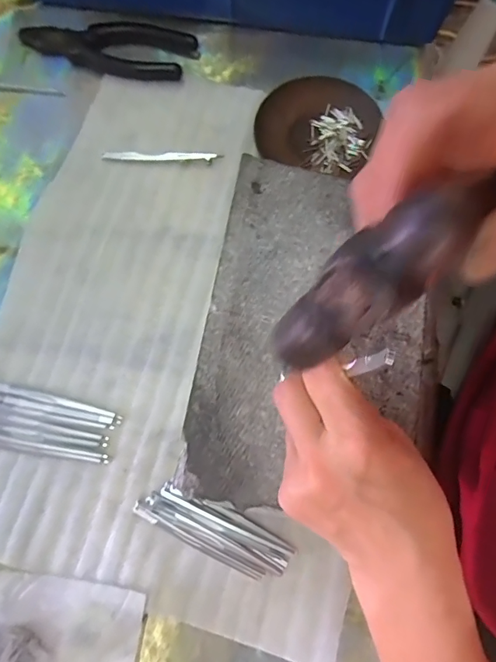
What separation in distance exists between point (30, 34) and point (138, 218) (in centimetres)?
22.3

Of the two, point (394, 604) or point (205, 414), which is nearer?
point (394, 604)

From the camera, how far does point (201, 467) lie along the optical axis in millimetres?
277

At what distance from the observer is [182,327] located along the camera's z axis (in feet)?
1.16

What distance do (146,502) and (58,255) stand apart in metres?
0.21

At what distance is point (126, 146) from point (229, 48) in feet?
0.52

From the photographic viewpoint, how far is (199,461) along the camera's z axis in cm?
27.8

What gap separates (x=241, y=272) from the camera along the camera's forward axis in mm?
311

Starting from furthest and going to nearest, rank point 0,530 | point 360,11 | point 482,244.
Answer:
point 360,11
point 0,530
point 482,244

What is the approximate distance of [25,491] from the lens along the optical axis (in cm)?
32.4

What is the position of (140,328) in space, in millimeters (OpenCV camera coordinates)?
(-87, -2, 354)

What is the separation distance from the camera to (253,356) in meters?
0.30

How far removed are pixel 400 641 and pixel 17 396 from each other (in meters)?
0.30

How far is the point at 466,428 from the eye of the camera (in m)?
0.38

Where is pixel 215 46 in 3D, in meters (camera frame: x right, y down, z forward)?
(-0.033, -0.291, 0.448)

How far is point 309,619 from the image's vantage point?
303mm

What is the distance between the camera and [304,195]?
0.33m

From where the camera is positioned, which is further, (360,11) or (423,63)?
(423,63)

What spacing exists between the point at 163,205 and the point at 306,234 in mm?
139

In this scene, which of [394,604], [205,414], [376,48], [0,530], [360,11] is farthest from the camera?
[376,48]

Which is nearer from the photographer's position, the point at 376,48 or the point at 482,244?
the point at 482,244

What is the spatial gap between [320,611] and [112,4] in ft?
1.83

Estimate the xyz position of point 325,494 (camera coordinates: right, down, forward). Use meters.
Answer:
(0.035, 0.074, 0.199)
